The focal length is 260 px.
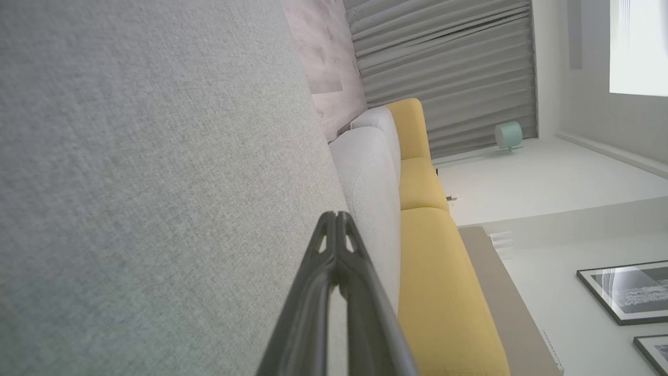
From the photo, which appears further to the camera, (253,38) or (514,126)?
(514,126)

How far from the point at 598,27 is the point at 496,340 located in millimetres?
3192

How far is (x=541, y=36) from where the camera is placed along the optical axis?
275.0 cm

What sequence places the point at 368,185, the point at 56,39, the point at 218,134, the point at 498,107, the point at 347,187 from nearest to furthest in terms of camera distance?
the point at 56,39 < the point at 218,134 < the point at 347,187 < the point at 368,185 < the point at 498,107

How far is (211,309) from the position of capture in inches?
5.31

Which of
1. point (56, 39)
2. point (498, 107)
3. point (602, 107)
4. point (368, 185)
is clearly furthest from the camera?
point (498, 107)

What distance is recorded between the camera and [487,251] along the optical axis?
1.603 meters

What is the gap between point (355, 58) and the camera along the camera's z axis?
320.3cm

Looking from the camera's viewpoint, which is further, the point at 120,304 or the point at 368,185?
the point at 368,185

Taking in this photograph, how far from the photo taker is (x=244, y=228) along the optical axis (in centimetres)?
16.8

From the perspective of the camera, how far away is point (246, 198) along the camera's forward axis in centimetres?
17.4

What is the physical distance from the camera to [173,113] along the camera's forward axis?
13.3 cm

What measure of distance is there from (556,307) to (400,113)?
2070 mm

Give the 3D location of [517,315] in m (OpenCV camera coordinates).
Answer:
(0.857, 0.541, 1.149)

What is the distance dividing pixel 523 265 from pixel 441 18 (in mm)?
2859

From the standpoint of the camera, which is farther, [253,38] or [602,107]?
[602,107]

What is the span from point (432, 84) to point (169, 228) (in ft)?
12.142

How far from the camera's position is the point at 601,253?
1621 mm

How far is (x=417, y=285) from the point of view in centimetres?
106.4

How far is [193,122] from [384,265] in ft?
2.253

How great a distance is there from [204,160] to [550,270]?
7.147ft

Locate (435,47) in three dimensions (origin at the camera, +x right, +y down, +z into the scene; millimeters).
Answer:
(1250, -1855, 3071)

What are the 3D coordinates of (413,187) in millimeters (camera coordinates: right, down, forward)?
(629, -87, 2012)
